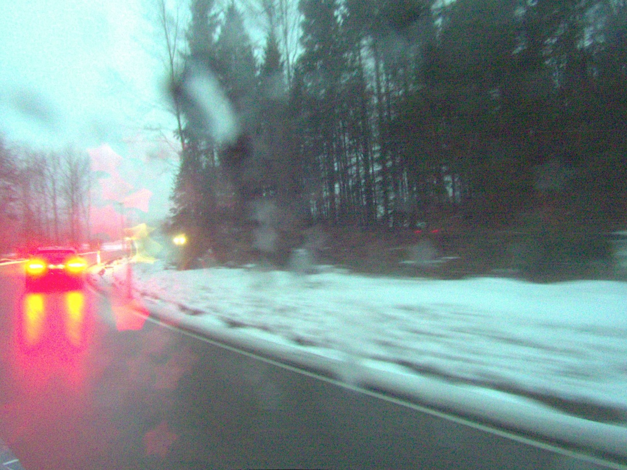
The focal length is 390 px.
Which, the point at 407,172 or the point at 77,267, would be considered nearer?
the point at 77,267

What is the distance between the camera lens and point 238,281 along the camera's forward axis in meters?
10.6

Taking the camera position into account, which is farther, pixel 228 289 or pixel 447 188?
pixel 447 188

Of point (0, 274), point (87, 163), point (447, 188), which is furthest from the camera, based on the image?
point (87, 163)

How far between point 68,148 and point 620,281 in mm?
55656

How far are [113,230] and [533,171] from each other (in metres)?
12.1

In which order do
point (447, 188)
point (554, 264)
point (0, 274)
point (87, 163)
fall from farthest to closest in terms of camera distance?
point (87, 163) → point (447, 188) → point (0, 274) → point (554, 264)

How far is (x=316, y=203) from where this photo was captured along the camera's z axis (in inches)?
891

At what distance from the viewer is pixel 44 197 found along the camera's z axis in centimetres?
4883

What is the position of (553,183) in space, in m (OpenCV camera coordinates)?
(6.68, -1.39, 11.33)

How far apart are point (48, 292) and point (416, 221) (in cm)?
3053

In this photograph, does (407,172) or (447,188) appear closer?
(407,172)

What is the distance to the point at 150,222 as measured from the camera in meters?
11.7

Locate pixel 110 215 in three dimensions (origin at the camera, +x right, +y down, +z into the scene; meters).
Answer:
(-5.99, -0.56, 11.19)

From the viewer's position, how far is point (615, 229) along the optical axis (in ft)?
30.9

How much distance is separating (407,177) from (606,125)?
9155 millimetres

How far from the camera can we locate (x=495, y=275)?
290 inches

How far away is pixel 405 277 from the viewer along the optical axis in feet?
28.6

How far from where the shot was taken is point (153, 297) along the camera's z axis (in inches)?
482

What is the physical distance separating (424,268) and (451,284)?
236 cm

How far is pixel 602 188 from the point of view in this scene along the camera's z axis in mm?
15438

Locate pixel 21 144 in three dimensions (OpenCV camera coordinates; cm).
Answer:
(-2771, -838, 3541)

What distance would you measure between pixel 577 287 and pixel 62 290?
45.3 ft
